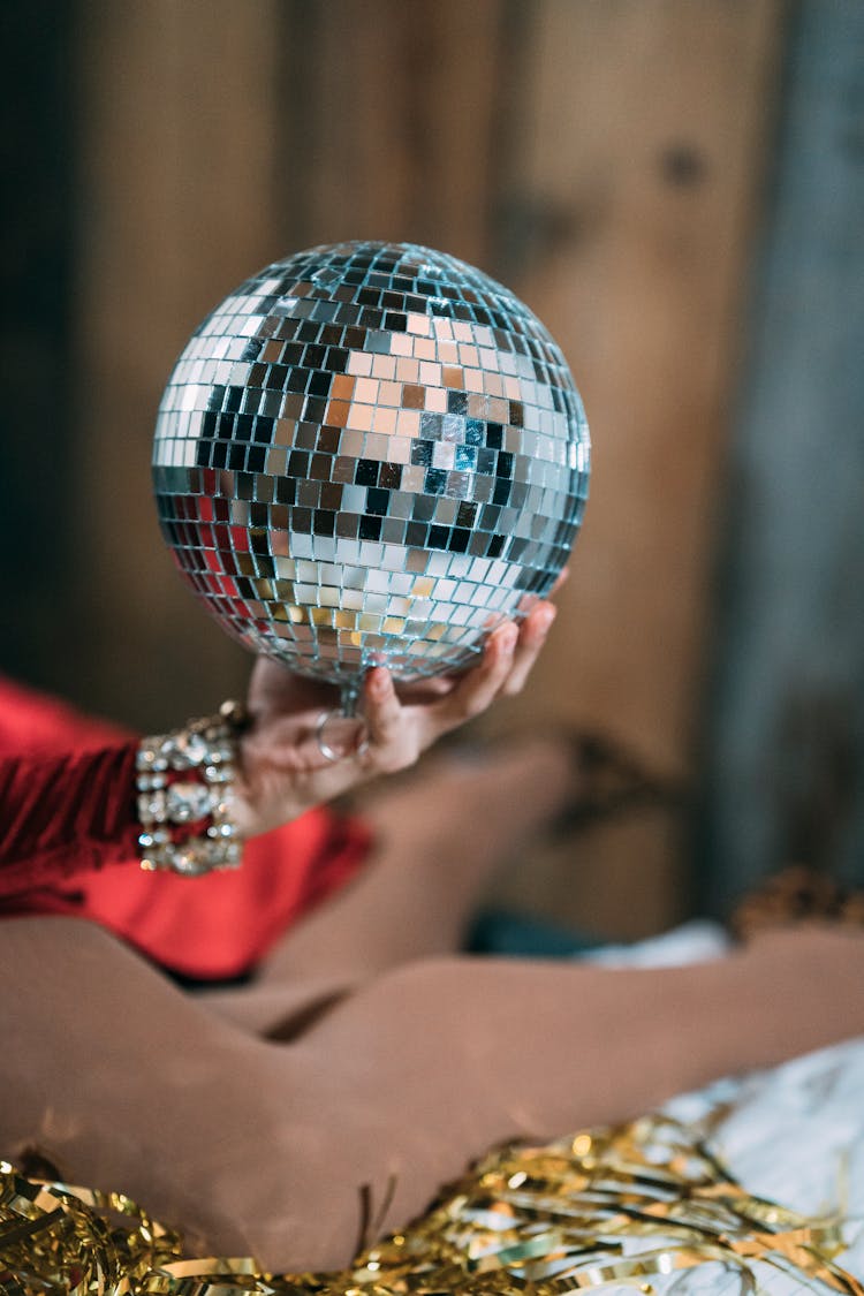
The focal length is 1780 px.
the rhinestone bracelet located at (x=189, y=796) grip opening - 1.6in
the rhinestone bracelet located at (x=189, y=796) measured length - 3.0in
